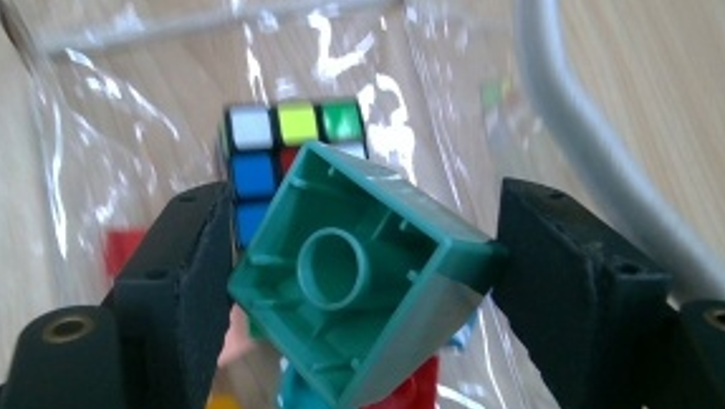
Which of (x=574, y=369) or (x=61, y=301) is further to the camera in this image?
(x=61, y=301)

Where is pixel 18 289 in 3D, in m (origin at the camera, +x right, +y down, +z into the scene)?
(-0.148, 0.036, 0.226)

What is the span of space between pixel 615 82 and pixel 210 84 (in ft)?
0.761

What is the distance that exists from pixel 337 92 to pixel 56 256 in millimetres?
154

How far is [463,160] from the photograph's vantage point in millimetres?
293

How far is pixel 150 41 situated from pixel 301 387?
0.586ft

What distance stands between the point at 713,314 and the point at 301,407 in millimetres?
183

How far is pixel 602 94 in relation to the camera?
1.067 ft

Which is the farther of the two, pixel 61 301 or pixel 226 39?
pixel 226 39

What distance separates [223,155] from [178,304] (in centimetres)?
15.8

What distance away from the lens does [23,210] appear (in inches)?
9.15

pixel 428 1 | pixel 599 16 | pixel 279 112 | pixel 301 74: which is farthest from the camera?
pixel 599 16

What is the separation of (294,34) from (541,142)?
0.147 metres

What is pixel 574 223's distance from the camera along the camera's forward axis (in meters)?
0.083

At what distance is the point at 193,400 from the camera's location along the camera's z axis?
7.2cm

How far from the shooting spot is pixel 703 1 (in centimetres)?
36.3

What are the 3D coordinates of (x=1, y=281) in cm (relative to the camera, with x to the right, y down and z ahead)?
(-15.5, 3.3, 22.5)

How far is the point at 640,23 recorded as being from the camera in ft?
1.132

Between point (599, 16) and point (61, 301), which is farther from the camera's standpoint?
point (599, 16)

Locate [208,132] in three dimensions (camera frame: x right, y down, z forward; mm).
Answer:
(-75, -35, 261)

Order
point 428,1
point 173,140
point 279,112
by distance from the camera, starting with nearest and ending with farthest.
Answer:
1. point 279,112
2. point 173,140
3. point 428,1

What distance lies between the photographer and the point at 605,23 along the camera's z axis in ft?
1.108

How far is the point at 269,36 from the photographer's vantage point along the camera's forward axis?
10.99 inches
